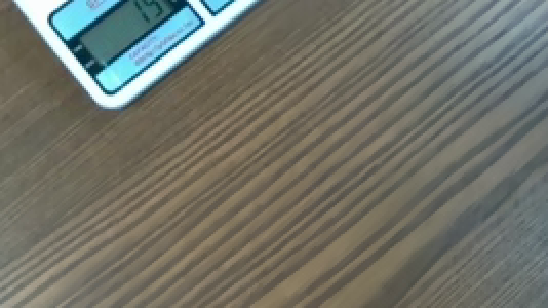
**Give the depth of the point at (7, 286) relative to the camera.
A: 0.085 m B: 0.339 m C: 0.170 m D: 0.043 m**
B

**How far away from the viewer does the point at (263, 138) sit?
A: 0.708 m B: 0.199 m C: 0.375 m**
C

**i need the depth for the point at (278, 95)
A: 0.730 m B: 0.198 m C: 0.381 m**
C

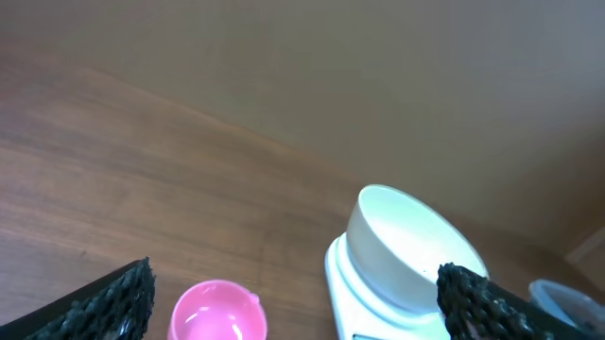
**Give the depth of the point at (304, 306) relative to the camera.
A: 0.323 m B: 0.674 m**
A

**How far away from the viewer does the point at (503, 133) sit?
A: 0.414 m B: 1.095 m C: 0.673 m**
C

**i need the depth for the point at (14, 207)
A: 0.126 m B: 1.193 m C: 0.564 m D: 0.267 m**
D

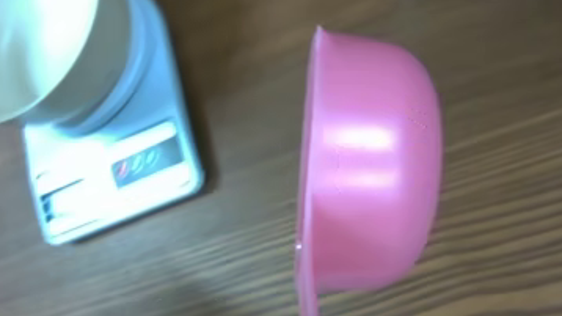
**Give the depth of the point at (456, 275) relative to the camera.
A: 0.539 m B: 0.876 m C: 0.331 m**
C

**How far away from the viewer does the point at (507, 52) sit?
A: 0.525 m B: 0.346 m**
B

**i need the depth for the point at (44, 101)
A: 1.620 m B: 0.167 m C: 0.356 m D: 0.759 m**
C

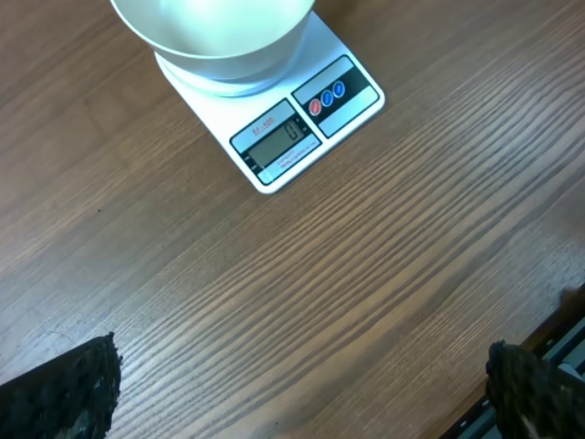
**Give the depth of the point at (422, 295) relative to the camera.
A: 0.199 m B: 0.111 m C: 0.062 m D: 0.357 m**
D

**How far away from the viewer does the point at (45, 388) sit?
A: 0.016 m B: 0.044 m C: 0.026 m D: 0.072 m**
D

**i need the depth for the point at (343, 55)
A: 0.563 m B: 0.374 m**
B

